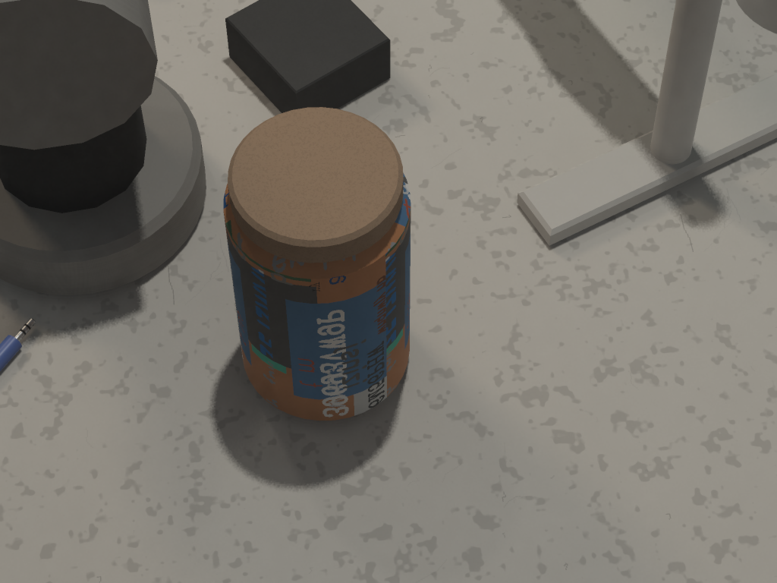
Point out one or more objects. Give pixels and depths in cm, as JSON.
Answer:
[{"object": "plug", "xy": [13, 344], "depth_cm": 88.9}, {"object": "jar", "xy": [320, 261], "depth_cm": 76.8}]

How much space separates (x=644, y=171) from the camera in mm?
939

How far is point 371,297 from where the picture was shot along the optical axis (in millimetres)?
796

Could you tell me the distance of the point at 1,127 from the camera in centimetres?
81.5

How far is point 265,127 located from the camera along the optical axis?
2.594 feet

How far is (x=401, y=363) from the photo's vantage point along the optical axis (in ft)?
2.849

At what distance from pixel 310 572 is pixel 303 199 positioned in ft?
0.564

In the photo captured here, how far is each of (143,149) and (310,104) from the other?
0.314 ft

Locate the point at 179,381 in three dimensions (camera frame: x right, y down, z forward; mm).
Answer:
(-97, 42, 887)

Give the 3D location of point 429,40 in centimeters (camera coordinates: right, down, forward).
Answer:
(2.1, -13.2, 100.3)

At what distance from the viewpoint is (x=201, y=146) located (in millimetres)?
928

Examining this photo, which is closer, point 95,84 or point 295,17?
point 95,84

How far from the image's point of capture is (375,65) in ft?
3.185

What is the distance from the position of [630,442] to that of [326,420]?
0.139 meters

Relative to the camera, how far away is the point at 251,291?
80.1cm

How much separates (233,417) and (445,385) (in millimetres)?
100

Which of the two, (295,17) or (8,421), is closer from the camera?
(8,421)

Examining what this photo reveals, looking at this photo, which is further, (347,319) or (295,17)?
(295,17)
